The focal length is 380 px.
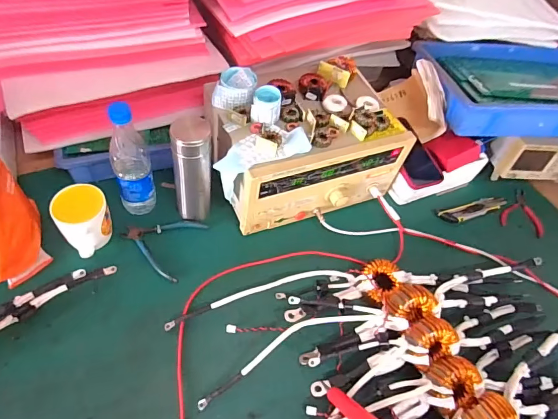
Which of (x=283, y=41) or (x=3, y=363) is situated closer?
(x=3, y=363)

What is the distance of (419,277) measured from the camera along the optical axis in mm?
666

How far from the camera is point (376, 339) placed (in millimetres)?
583

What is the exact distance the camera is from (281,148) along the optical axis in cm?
61.9

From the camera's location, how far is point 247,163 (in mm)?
592

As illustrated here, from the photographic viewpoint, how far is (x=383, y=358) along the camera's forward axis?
1.856ft

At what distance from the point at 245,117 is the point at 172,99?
20.9 cm

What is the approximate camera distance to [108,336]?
55.5 centimetres

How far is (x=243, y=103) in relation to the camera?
64.5 cm

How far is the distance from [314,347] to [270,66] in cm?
55.9

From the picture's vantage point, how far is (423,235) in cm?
74.1

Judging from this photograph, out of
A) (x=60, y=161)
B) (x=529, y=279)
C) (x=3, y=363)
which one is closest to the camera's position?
(x=3, y=363)

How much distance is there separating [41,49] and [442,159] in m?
0.769

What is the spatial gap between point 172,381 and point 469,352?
446 millimetres

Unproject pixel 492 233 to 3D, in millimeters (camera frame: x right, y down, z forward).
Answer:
(425, 49, 805)

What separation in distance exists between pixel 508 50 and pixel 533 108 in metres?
0.258

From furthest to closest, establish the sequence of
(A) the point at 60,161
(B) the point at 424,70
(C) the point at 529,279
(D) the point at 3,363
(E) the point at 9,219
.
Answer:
(B) the point at 424,70 → (C) the point at 529,279 → (A) the point at 60,161 → (E) the point at 9,219 → (D) the point at 3,363

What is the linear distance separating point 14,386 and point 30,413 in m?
0.043

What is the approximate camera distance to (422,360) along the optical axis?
0.560 meters

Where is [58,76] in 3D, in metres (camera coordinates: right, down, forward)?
(-0.402, -0.242, 0.665)

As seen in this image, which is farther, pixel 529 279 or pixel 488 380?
pixel 529 279

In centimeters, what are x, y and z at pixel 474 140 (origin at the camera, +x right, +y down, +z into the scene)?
(39.0, -13.8, 80.4)

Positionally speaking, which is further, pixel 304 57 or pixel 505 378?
pixel 304 57
